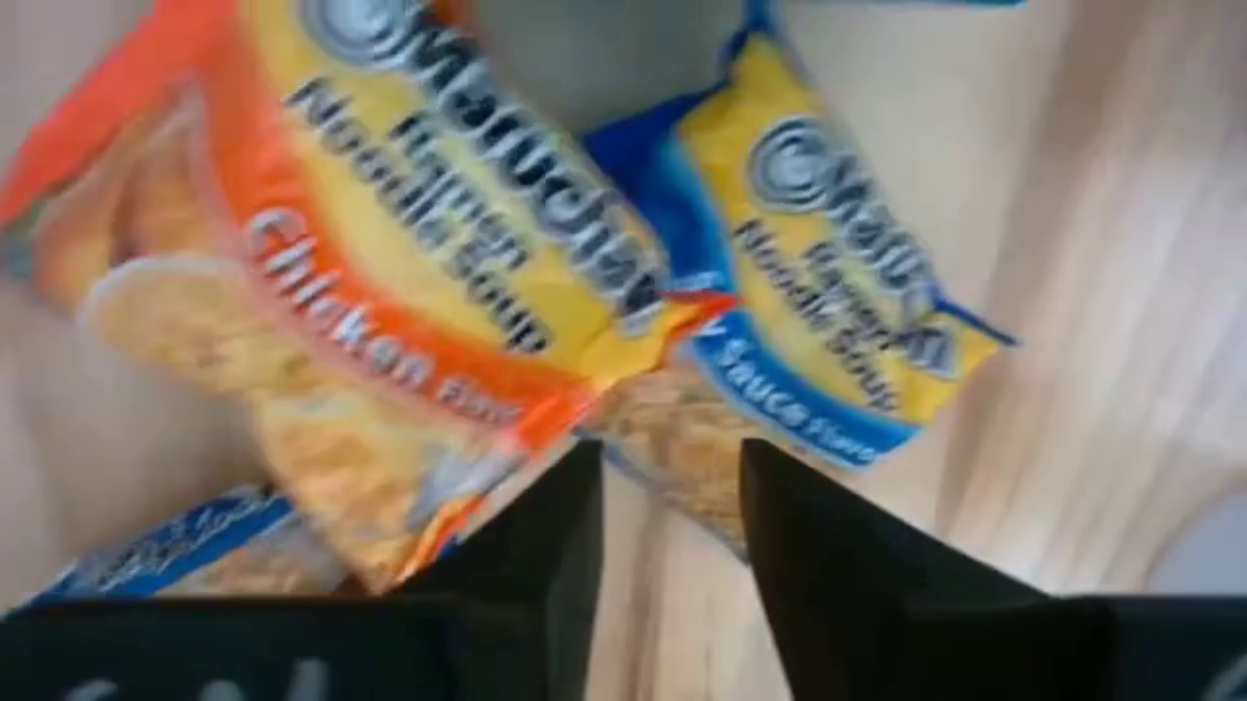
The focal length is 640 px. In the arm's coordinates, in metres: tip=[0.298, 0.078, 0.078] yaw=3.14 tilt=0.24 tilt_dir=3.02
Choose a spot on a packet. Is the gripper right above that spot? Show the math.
Packet: pixel (825, 368)
Going straight down, the gripper lands at: (589, 306)
Error right in the image ≈ 0.060 m
Error up in the image ≈ -0.012 m
Image right, in the arm's axes = (cos(yaw), sin(yaw)) = (cos(3.14), sin(3.14)) = (-1.000, 0.002)
Image up, in the arm's axes = (-sin(yaw), cos(yaw)) = (-0.002, -1.000)
Move = error right × image right + error up × image up = 0.060 × (-1.000, 0.002) + (-0.012) × (-0.002, -1.000) = (-0.060, 0.012) m
New position = tip + move = (0.298, 0.078) + (-0.060, 0.012) = (0.238, 0.090) m
Distance to move = √((-0.060)² + 0.012²) = 0.061 m
Lined up (within 0.02 m)? 0.061 ≥ 0.02, so no
